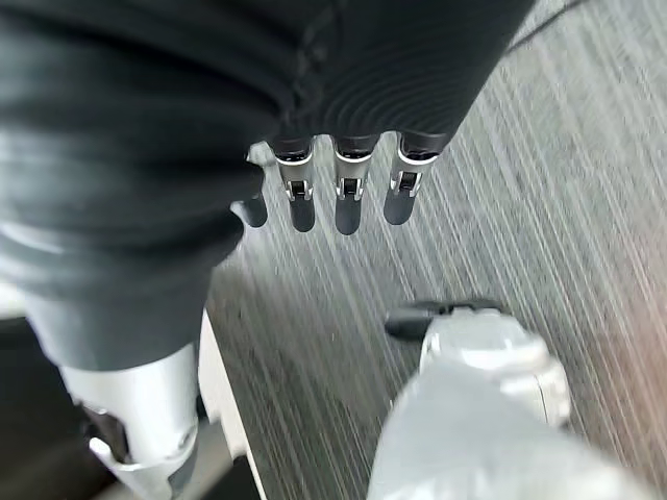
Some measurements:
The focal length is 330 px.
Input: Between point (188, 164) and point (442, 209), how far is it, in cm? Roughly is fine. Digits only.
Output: 57
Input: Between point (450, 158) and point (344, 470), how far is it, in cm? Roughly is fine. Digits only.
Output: 61
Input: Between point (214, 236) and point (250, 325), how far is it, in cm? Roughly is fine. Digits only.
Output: 64
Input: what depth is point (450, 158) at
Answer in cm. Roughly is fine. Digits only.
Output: 55
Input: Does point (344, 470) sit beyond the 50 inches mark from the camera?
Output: no
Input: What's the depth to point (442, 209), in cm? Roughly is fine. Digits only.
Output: 56
